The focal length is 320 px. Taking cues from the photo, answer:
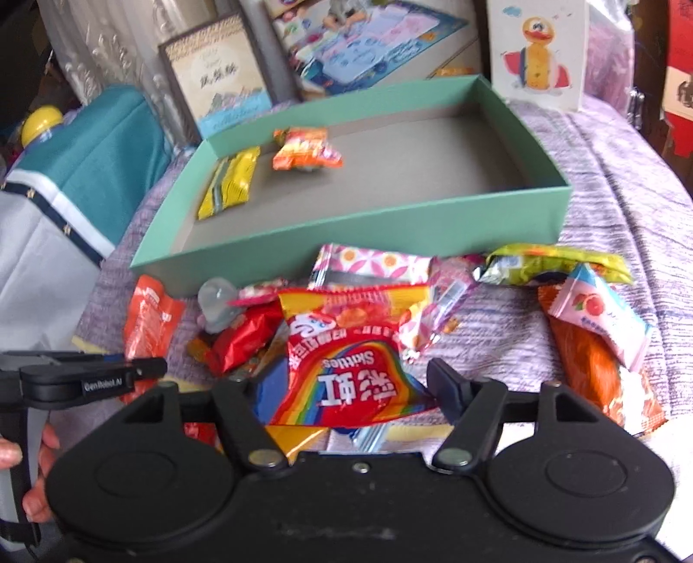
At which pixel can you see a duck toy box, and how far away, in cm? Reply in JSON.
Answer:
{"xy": [537, 56], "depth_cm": 30.1}

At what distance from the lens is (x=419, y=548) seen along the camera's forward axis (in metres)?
0.035

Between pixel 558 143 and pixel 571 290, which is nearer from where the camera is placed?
pixel 571 290

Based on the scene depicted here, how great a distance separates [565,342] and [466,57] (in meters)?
0.446

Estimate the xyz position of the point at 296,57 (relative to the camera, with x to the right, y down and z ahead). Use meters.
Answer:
(-0.102, -0.373, 0.424)

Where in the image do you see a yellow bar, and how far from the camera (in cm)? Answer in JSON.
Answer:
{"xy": [229, 182], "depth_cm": 34.8}

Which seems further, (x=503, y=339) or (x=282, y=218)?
(x=282, y=218)

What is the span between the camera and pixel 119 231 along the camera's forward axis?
1.416 feet

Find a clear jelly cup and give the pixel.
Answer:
(216, 303)

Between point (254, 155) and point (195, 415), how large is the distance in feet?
1.290

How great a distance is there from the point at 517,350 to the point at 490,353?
18mm

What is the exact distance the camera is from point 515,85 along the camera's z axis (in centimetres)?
35.4

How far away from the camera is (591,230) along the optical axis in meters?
0.224

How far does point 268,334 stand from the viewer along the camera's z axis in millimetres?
210

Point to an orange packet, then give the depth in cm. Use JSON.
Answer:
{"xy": [147, 316], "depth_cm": 23.1}

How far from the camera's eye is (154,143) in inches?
19.63

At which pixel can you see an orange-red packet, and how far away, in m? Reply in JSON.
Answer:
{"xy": [306, 149], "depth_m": 0.309}

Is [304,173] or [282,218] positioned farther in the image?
[304,173]

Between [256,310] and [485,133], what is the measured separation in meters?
0.313

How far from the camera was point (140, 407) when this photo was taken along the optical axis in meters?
0.068

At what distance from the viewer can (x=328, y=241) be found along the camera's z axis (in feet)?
0.747

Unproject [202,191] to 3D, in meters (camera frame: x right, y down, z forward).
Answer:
(-0.206, -0.124, 0.378)

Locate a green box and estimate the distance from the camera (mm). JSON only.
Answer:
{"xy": [346, 234], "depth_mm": 221}
